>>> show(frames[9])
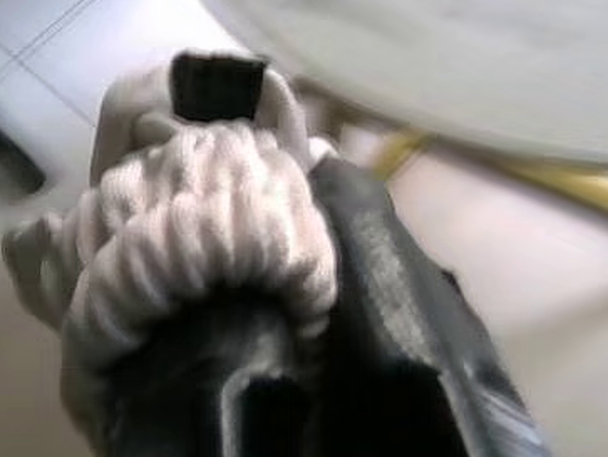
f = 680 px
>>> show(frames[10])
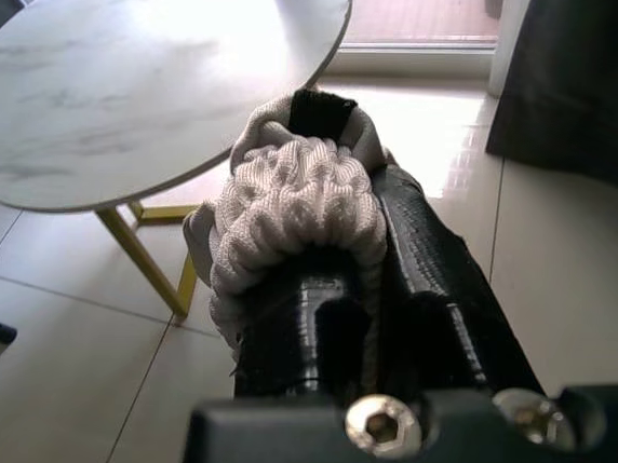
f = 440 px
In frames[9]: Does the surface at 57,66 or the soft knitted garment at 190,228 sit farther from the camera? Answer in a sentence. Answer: As for the surface at 57,66 and the soft knitted garment at 190,228, the farther away is the surface at 57,66.
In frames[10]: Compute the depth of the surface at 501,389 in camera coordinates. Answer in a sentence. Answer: The surface at 501,389 is at a depth of 7.1 centimetres.
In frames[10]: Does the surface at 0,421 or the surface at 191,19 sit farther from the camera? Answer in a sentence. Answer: Of the surface at 0,421 and the surface at 191,19, the one with the larger depth is the surface at 0,421.
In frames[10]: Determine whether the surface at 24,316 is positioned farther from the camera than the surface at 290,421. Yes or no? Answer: Yes.
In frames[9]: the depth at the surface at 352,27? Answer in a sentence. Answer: Seen from the camera, the surface at 352,27 lies at a depth of 38.6 centimetres.
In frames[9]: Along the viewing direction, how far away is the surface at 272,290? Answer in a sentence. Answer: The camera is separated from the surface at 272,290 by 6.5 centimetres.
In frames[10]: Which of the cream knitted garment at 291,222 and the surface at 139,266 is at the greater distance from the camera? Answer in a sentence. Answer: Depth comparison of the cream knitted garment at 291,222 and the surface at 139,266: the farther is the surface at 139,266.
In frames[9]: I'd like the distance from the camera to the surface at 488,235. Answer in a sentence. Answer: The surface at 488,235 lies at roughly 83.9 centimetres from the camera.
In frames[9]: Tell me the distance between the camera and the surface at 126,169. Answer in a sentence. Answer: The surface at 126,169 is at a depth of 7.4 centimetres.
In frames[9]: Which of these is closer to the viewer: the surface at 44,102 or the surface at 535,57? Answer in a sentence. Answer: Of the surface at 44,102 and the surface at 535,57, the shallower in depth is the surface at 535,57.
